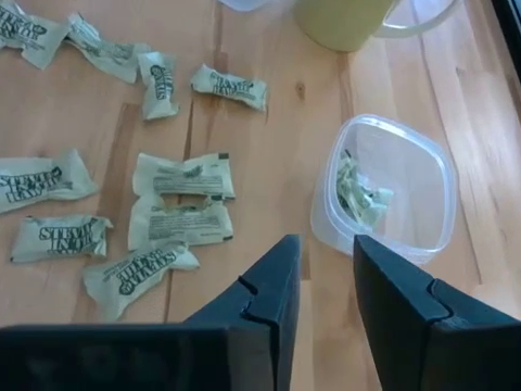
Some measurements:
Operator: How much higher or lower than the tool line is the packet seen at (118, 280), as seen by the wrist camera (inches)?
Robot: down 2.0 in
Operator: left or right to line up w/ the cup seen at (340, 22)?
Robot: right
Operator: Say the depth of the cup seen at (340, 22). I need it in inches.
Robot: about 11.8 in
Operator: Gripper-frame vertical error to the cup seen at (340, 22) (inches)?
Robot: up 3.4 in
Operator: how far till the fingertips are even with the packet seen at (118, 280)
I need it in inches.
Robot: about 2.4 in
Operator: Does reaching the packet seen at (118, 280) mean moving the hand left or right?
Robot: left
